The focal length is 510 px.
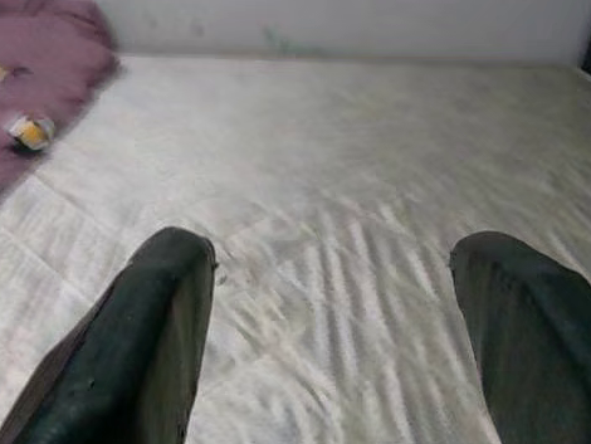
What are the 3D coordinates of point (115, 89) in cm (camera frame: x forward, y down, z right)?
(111.3, -28.6, -39.1)

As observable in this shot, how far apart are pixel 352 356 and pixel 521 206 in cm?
42.1

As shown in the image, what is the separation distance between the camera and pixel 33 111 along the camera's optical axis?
0.933m

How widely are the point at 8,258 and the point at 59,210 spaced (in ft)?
0.367

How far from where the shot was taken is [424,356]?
550 mm

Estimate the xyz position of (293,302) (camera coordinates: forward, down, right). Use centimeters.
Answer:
(60.8, 9.4, -0.2)

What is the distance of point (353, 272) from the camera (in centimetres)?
65.5

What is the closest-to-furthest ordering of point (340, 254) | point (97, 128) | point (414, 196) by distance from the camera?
point (340, 254) → point (414, 196) → point (97, 128)

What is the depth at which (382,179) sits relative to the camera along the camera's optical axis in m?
0.850

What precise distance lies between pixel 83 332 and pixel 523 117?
1167 mm

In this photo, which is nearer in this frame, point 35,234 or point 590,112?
point 35,234

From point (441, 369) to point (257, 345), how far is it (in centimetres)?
19.5

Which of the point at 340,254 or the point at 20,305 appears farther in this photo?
the point at 340,254

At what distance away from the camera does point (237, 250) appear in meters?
0.681

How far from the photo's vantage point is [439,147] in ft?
3.133

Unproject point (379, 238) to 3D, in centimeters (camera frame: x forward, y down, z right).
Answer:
(71.8, 2.3, 11.6)

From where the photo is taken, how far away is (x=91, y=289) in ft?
2.006

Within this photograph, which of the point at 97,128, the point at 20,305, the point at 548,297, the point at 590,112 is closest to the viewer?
the point at 548,297

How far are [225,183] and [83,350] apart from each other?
767mm

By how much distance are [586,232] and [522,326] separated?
2.574 ft

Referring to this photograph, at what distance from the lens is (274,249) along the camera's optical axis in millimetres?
687

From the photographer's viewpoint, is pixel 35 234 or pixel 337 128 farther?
pixel 337 128

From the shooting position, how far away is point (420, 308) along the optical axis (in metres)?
0.608
